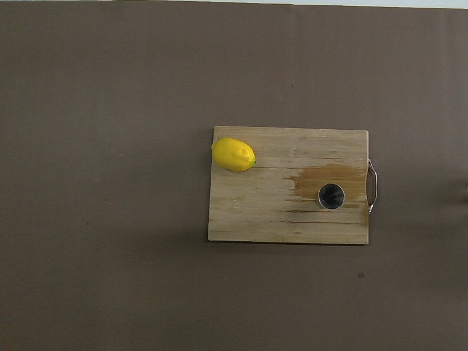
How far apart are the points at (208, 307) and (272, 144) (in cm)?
36.4
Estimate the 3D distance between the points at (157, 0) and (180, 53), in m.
0.139
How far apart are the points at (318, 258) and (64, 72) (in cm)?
69.4
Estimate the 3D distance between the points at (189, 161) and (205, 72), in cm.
20.3
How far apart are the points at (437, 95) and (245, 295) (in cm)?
60.3
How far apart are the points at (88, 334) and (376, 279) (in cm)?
60.0
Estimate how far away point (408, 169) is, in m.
0.886
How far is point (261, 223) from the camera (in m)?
0.847
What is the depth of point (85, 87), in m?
0.896
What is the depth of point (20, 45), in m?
0.919
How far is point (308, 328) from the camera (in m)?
0.827
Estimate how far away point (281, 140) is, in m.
0.869
